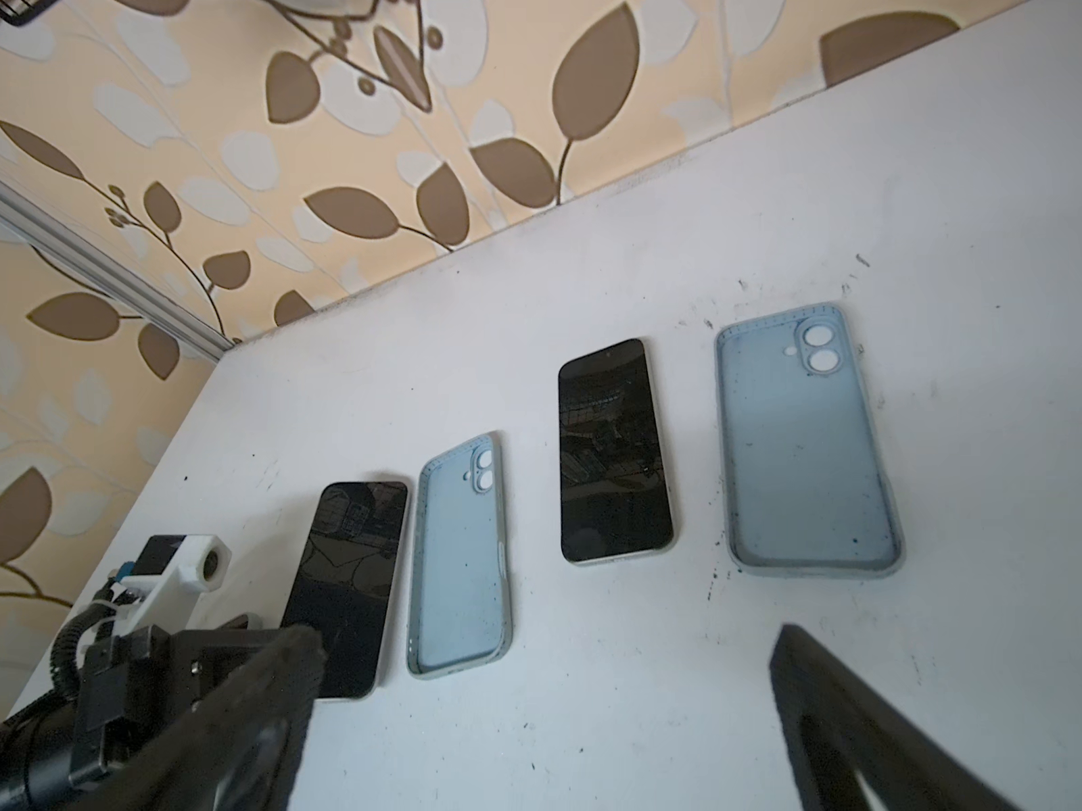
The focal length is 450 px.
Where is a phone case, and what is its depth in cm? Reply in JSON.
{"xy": [808, 494], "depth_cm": 23.2}
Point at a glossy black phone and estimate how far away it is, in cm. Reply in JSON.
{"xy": [339, 598], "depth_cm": 33.7}
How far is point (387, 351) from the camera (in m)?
0.522
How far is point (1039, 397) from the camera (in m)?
0.211
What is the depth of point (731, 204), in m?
0.378
